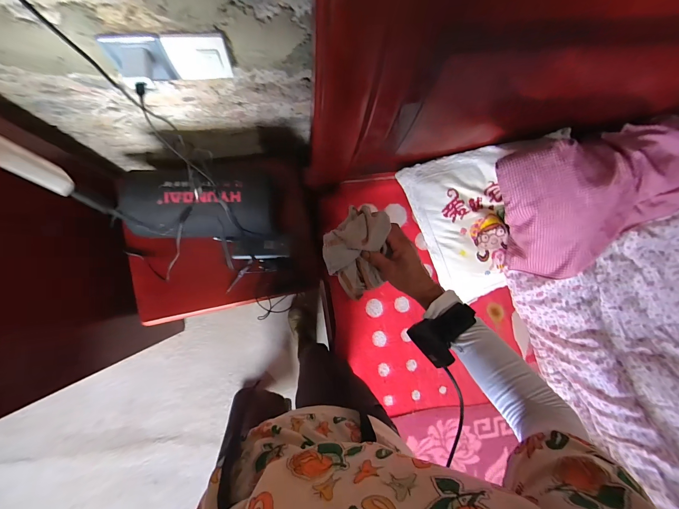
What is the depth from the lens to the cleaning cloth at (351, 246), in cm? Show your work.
Edge pixels: (356, 208), (356, 300)
True span across the line of sight ≈ 15.2 cm
Span in the image = 300 - 208 = 92 px
Focal length ≈ 290 px
Depth = focal length · true span / span in the image = 290 · 15.2 / 92 = 47.9 cm
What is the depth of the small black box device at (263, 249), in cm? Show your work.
Edge pixels: (229, 249), (290, 248)
True span across the line of sight ≈ 15.8 cm
Span in the image = √((290 - 229)² + (249 - 248)²) = 61 px
Depth = focal length · true span / span in the image = 290 · 15.8 / 61 = 75.1 cm
